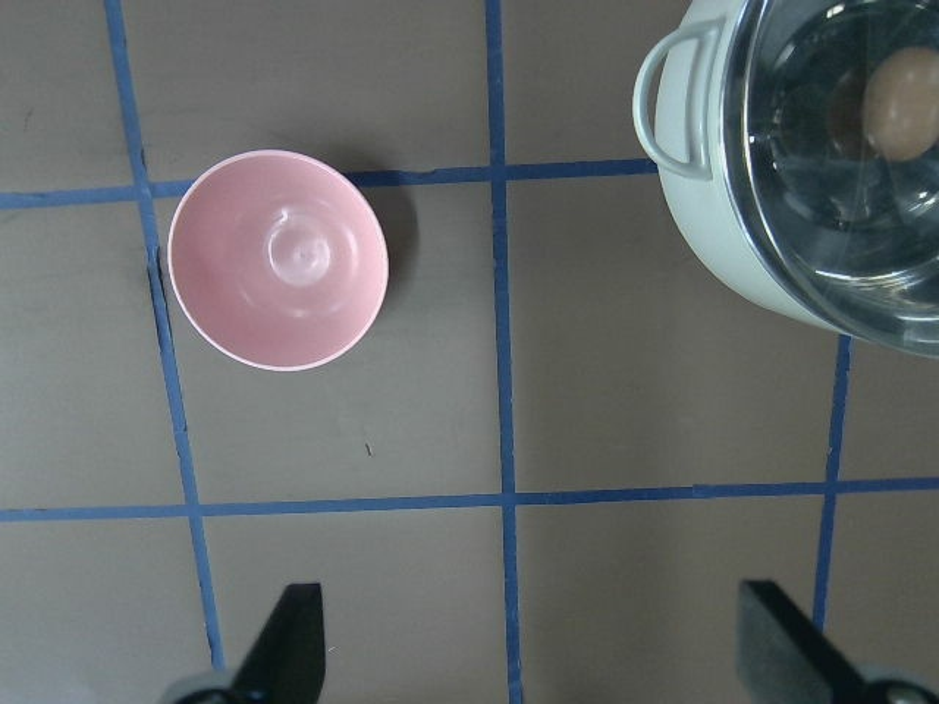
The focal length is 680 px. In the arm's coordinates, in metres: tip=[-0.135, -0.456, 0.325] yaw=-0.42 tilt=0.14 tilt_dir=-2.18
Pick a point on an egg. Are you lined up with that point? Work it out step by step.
Egg: at (901, 94)
Spot straight below the gripper: (503, 325)
Offset right in the picture ≈ 0.213 m
Offset up in the picture ≈ 0.140 m
Picture right, in the arm's axes = (cos(yaw), sin(yaw)) = (cos(-0.42), sin(-0.42)) = (0.913, -0.408)
Picture up, in the arm's axes = (-sin(yaw), cos(yaw)) = (0.408, 0.913)
Move = offset right × picture right + offset up × picture up = 0.213 × (0.913, -0.408) + 0.140 × (0.408, 0.913) = (0.252, 0.041) m
Goal = tip + move = (-0.135, -0.456) + (0.252, 0.041) = (0.117, -0.415) m
Length of the move = √(0.252² + 0.041²) = 0.255 m
Lined up (within 0.02 m)? 0.255 ≥ 0.02, so no
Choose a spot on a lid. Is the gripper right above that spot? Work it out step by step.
Lid: at (829, 101)
Spot straight below the gripper: (503, 325)
Offset right in the picture ≈ 0.184 m
Offset up in the picture ≈ 0.139 m
Picture right, in the arm's axes = (cos(yaw), sin(yaw)) = (cos(-0.42), sin(-0.42)) = (0.913, -0.408)
Picture up, in the arm's axes = (-sin(yaw), cos(yaw)) = (0.408, 0.913)
Move = offset right × picture right + offset up × picture up = 0.184 × (0.913, -0.408) + 0.139 × (0.408, 0.913) = (0.225, 0.052) m
Goal = tip + move = (-0.135, -0.456) + (0.225, 0.052) = (0.090, -0.404) m
Length of the move = √(0.225² + 0.052²) = 0.231 m
Lined up (within 0.02 m)? 0.231 ≥ 0.02, so no
